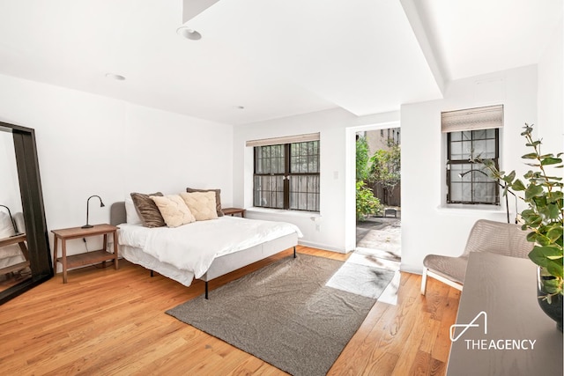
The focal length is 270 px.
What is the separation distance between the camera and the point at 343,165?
13.5 ft

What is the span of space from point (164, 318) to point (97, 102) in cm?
299

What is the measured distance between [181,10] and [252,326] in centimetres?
233

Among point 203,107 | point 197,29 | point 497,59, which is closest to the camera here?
point 197,29

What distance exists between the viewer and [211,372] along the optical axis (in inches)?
64.2

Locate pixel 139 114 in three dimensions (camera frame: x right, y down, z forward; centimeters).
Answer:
(-213, -109, 401)

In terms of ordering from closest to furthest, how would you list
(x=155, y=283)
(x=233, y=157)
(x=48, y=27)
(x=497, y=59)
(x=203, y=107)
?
(x=48, y=27) < (x=497, y=59) < (x=155, y=283) < (x=203, y=107) < (x=233, y=157)

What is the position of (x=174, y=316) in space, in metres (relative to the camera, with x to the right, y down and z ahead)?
(-0.90, 1.09, 2.26)

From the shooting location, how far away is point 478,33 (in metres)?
2.07

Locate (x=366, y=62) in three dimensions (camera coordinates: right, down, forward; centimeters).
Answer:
(66, -99, 210)

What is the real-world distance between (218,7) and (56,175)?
3116 mm

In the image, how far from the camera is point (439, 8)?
1751 millimetres

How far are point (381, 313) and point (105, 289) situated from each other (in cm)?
278

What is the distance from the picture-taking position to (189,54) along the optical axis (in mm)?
2393

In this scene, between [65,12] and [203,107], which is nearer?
[65,12]

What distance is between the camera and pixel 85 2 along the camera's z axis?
171 centimetres

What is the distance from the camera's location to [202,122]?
193 inches

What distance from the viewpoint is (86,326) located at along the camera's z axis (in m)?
2.12

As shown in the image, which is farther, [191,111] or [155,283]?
[191,111]

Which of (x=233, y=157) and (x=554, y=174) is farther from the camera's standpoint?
(x=233, y=157)

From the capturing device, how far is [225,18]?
60.4 inches

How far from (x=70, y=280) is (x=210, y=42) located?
3020 mm

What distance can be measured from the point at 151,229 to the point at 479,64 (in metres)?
3.97
